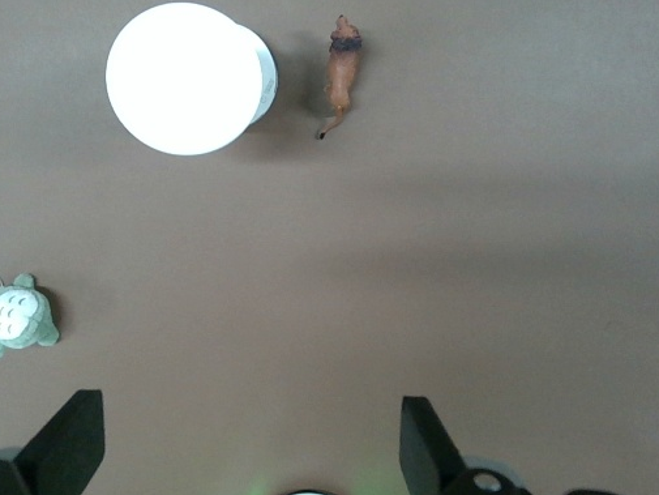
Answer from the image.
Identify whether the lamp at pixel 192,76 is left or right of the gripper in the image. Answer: Left.
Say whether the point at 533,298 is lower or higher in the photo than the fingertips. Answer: Higher.
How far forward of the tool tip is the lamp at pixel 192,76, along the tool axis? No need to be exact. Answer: 23 cm.
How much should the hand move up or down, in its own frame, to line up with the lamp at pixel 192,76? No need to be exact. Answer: 16 cm up.
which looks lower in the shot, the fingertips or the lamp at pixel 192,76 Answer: The fingertips.
